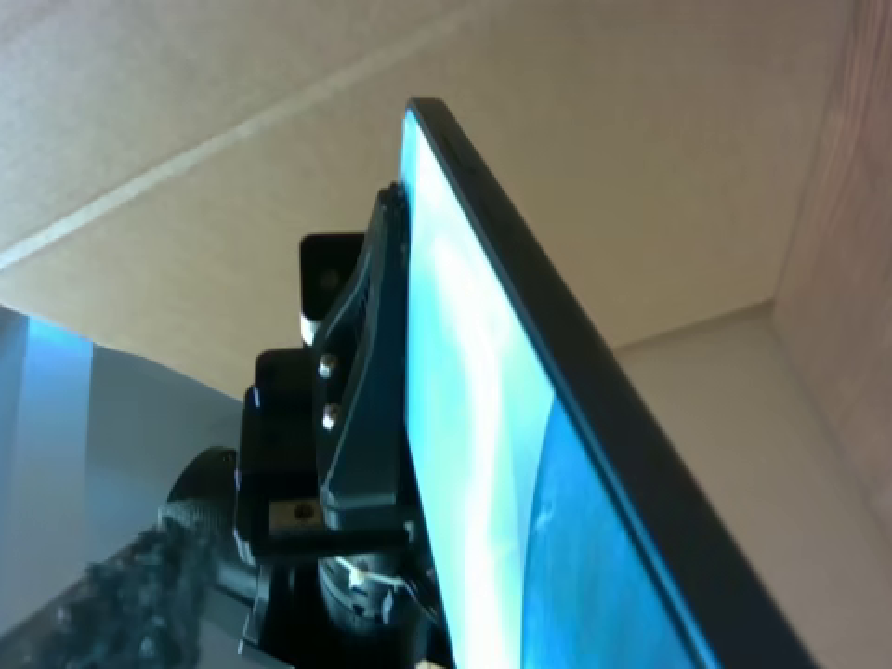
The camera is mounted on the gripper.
Prompt: Could you estimate how far the white strip seen at <320, 91> is from the fingertips of the gripper in cm? Number only.
Response: 39.9

